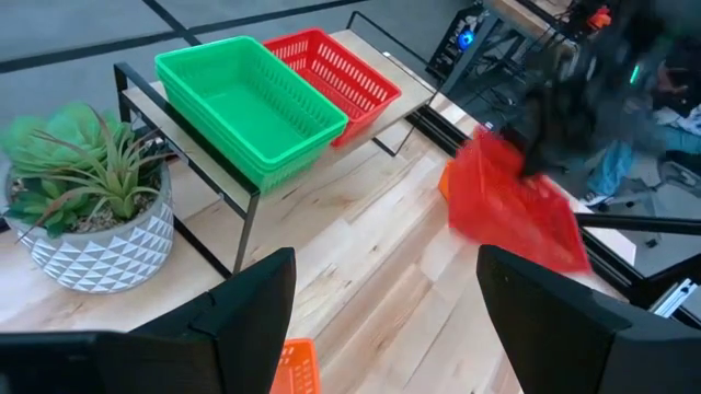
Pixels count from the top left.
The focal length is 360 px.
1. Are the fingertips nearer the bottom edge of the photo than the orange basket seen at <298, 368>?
no
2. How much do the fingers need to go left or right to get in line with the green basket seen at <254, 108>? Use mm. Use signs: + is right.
-125
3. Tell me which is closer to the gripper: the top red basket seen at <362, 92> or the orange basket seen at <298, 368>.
orange basket
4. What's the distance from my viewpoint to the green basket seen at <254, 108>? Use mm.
404
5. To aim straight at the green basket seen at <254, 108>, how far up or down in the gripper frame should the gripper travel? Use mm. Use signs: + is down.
-16
